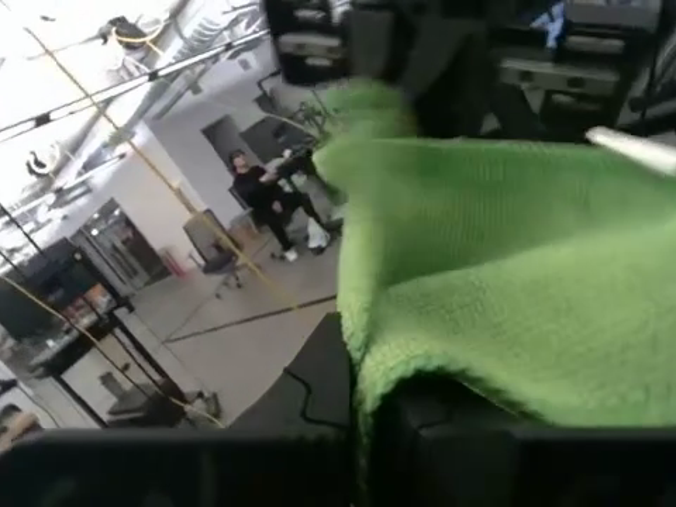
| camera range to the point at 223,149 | 581.7 centimeters |
